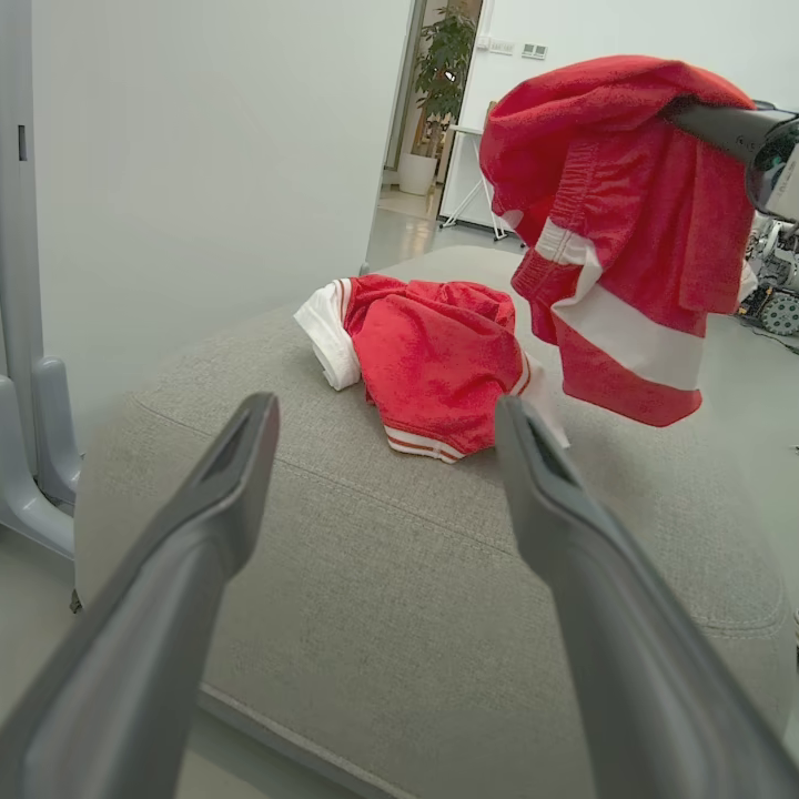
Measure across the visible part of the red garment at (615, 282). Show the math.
Physical size ~ 20.3 cm
Opposite edges: (614, 410), (617, 56)
Size in pixels = sqrt((617 - 614)**2 + (410 - 56)**2) = 354 px
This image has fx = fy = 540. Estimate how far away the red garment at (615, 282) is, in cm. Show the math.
Distance from the camera = focal length * physical size / size in pixels = 540 * 20.3 / 354 = 31.0 cm
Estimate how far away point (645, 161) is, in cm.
28.7
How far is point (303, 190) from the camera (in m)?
1.07
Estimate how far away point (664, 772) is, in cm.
4.9
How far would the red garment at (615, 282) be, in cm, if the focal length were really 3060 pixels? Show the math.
Distance from the camera = focal length * physical size / size in pixels = 3060 * 20.3 / 354 = 175.5 cm
